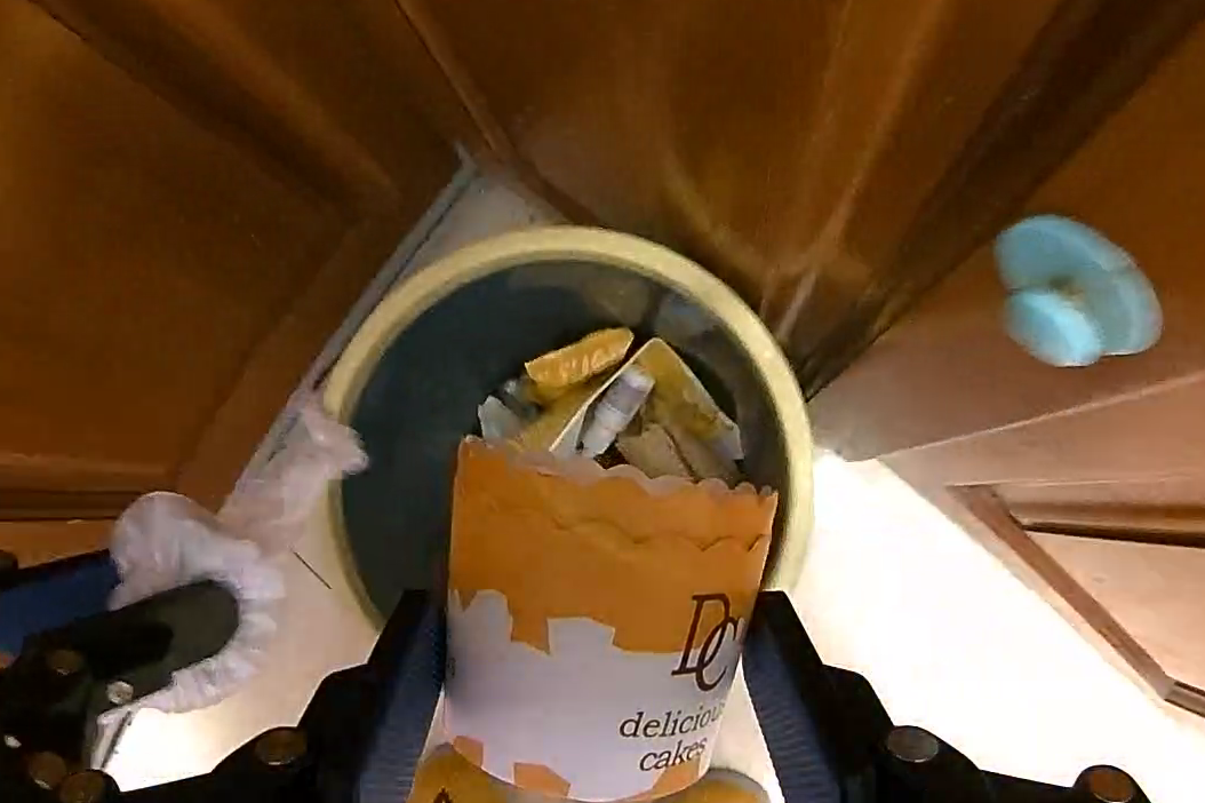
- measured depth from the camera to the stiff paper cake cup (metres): 0.105
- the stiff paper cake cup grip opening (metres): 0.048
